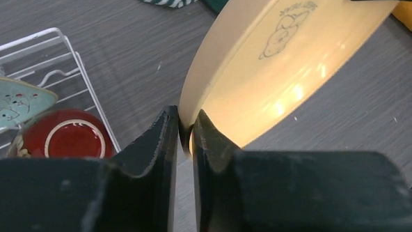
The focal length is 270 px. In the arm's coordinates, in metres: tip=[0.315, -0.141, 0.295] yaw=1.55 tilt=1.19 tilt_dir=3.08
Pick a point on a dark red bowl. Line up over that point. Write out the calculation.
Dark red bowl: at (64, 136)
Going straight down, the gripper lands at: (183, 111)
Offset right in the image ≈ -0.106 m
Offset up in the image ≈ 0.001 m
Image right, in the arm's axes = (cos(yaw), sin(yaw)) = (cos(1.55), sin(1.55)) = (0.021, 1.000)
Image up, in the arm's axes = (-sin(yaw), cos(yaw)) = (-1.000, 0.021)
Move = offset right * image right + offset up * image up = -0.106 * (0.021, 1.000) + 0.001 * (-1.000, 0.021) = (-0.003, -0.106) m
New position = tip + move = (0.315, -0.141) + (-0.003, -0.106) = (0.312, -0.247) m
Distance to move = sqrt((-0.003)^2 + (-0.106)^2) = 0.106 m
Lined up before moving (within 0.02 m)? 0.106 >= 0.02, so no
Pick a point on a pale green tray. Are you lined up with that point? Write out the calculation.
Pale green tray: at (1, 108)
Going straight down, the gripper lands at: (183, 111)
Offset right in the image ≈ -0.186 m
Offset up in the image ≈ 0.033 m
Image right, in the arm's axes = (cos(yaw), sin(yaw)) = (cos(1.55), sin(1.55)) = (0.021, 1.000)
Image up, in the arm's axes = (-sin(yaw), cos(yaw)) = (-1.000, 0.021)
Move = offset right * image right + offset up * image up = -0.186 * (0.021, 1.000) + 0.033 * (-1.000, 0.021) = (-0.037, -0.185) m
New position = tip + move = (0.315, -0.141) + (-0.037, -0.185) = (0.278, -0.326) m
Distance to move = sqrt((-0.037)^2 + (-0.185)^2) = 0.189 m
Lined up (within 0.02 m)? 0.189 >= 0.02, so no
